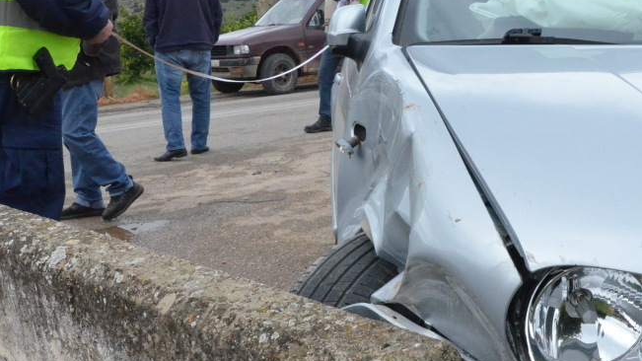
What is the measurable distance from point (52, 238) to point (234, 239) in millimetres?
2444

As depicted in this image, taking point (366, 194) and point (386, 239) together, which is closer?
point (386, 239)

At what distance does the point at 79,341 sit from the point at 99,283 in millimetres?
237

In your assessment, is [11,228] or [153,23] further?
[153,23]

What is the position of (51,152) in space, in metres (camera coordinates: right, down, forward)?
(-1.08, -0.11, 3.67)

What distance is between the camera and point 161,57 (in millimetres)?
7438

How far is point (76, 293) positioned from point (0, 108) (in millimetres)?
1626

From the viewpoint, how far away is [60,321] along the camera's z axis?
7.53 ft

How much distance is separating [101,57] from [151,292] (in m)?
3.41

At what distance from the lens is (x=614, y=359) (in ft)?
4.14

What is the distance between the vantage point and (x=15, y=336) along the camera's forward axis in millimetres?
2607

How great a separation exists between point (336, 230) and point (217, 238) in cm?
211

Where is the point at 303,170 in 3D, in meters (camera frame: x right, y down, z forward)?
(-0.13, -0.08, 6.66)

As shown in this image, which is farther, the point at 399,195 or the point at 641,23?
the point at 641,23

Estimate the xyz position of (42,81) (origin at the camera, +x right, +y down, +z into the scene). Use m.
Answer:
(-1.07, -0.38, 3.49)

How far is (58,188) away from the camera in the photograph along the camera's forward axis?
371cm

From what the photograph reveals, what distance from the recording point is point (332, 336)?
151 centimetres

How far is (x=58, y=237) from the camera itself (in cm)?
238

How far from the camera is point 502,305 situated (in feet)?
4.29

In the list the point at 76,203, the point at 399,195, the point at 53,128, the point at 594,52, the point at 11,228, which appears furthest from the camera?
the point at 76,203

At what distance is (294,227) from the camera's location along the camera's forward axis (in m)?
4.95

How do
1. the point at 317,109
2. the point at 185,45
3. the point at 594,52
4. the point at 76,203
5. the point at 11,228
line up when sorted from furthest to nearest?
the point at 317,109 → the point at 185,45 → the point at 76,203 → the point at 11,228 → the point at 594,52

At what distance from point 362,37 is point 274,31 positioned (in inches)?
476
